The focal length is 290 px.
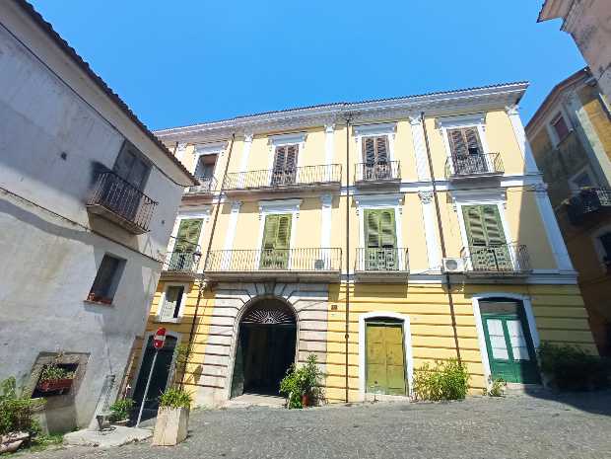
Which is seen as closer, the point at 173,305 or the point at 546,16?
the point at 546,16

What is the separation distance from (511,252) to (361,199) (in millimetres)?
5930

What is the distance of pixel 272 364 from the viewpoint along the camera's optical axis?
14.5 metres

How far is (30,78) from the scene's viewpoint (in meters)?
6.43

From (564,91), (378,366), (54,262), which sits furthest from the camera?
(564,91)

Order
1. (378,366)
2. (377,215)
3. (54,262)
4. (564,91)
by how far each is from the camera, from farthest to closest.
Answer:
(564,91) > (377,215) > (378,366) > (54,262)

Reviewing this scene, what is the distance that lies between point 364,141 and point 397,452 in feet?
41.5

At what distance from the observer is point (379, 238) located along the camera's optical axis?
12000mm

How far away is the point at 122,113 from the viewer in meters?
8.57

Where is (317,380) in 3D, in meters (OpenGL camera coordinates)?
(0.43, -5.21, -10.16)

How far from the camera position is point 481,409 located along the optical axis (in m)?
7.09

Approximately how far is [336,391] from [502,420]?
521 centimetres

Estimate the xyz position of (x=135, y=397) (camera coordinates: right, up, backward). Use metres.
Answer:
(-6.81, -6.71, -11.78)

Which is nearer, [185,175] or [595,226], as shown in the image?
[185,175]

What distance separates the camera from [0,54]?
19.5 ft

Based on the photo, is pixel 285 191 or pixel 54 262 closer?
pixel 54 262

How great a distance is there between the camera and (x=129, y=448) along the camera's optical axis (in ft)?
19.2

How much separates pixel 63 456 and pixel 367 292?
9.09 m

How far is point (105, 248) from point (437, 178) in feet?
40.4

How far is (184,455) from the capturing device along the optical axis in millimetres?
5250

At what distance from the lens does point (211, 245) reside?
44.2ft

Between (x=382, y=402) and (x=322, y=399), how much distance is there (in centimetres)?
197

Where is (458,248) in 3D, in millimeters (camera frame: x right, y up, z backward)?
(5860, -716, -11250)
